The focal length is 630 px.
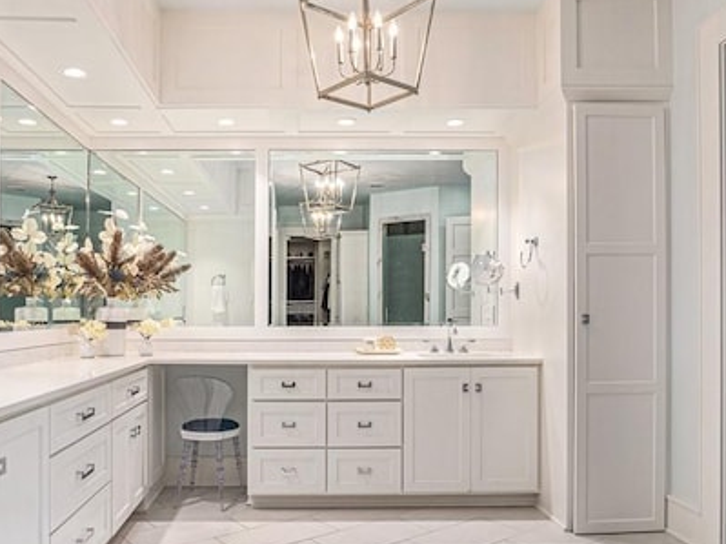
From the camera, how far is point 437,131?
4079 millimetres

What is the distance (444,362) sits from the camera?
3.53 meters

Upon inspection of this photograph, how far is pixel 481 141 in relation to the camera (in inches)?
165

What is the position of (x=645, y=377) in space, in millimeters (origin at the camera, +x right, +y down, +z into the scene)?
(1411, 535, 3184)

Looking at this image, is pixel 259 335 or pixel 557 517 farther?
pixel 259 335

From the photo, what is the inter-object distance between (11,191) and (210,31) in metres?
1.34

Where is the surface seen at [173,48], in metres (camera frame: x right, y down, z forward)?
(-1.02, -1.19, 3.45)

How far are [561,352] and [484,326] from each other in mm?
885

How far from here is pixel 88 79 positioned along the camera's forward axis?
10.00 ft

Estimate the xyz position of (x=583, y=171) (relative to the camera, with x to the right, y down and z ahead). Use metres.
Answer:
(1.09, -0.49, 3.22)

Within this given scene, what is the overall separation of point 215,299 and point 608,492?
2573 mm

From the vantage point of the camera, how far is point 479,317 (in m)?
4.12

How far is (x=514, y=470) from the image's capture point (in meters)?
3.53

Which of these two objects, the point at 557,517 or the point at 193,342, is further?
the point at 193,342

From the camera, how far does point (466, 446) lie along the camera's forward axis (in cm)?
352

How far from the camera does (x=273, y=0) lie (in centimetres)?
337

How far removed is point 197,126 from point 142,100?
494 millimetres

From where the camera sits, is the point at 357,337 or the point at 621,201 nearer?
the point at 621,201

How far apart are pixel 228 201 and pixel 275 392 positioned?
1383mm

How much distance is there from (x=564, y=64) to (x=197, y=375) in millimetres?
2761

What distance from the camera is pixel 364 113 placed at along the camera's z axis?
12.0 ft
